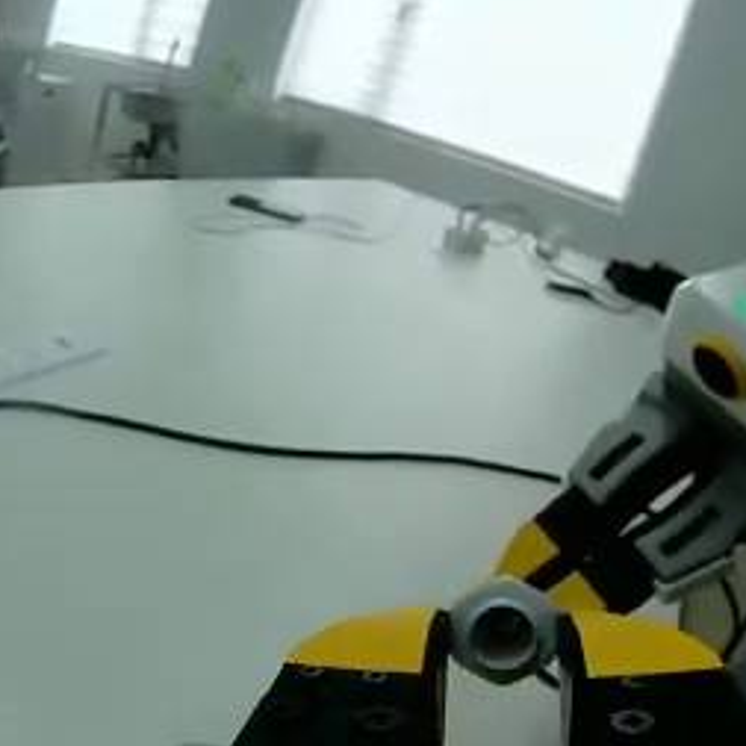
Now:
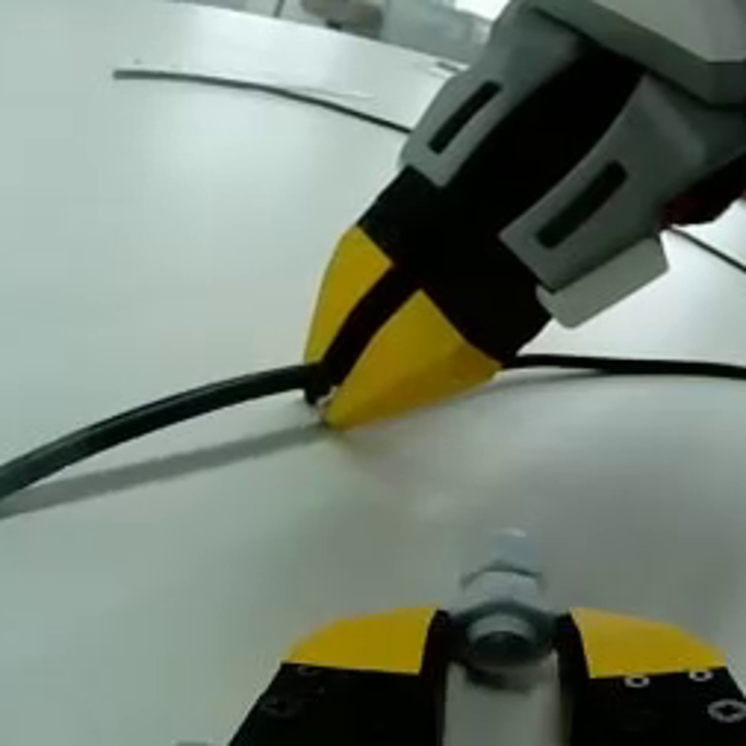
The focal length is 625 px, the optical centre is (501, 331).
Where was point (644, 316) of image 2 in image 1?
hidden
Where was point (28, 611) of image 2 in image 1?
out of view
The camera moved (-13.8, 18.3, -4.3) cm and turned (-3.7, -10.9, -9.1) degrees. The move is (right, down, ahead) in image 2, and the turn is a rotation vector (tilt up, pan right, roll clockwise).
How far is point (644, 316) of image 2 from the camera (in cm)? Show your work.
Match in image 1: hidden, so can't triangulate
Depth: about 36.2 cm
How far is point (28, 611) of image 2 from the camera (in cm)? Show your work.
Match in image 1: out of view, so can't triangulate
Depth: about 8.2 cm
